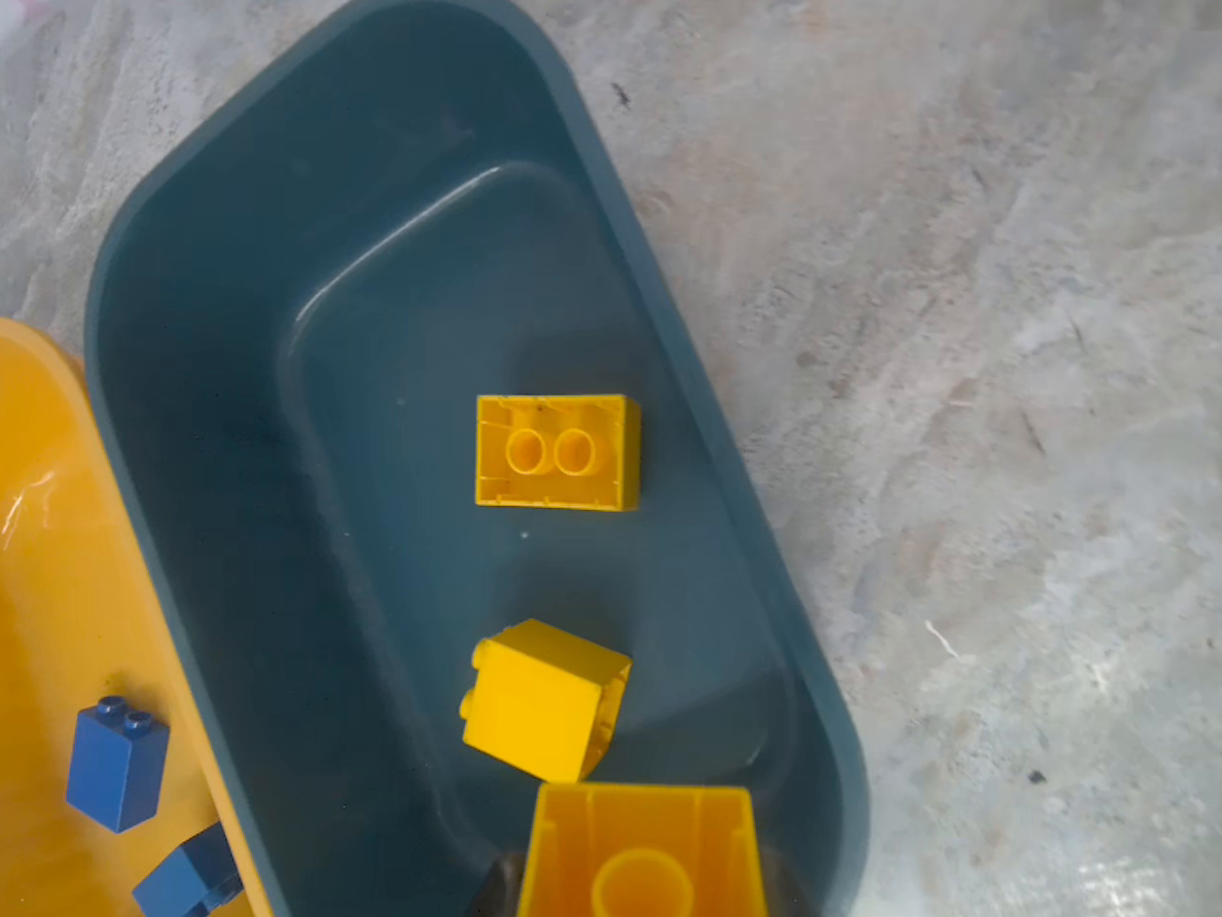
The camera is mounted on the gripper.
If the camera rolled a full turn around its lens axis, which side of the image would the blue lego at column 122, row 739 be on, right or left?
Left.
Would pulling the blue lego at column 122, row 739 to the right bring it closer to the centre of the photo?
Yes.
